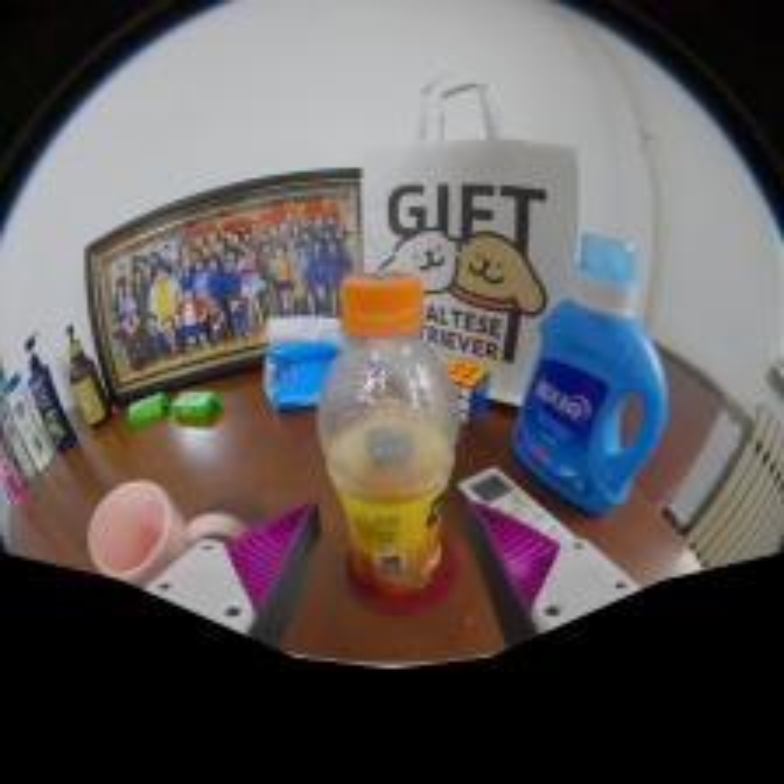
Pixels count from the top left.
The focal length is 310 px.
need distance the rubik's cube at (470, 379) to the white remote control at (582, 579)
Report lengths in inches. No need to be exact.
12 inches
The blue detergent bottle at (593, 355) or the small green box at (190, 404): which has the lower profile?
The small green box
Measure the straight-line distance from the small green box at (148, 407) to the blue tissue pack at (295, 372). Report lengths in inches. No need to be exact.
12 inches
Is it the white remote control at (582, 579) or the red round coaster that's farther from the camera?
The red round coaster
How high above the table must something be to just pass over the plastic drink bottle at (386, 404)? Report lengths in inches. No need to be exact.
9 inches
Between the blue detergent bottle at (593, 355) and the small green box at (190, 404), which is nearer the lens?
The blue detergent bottle
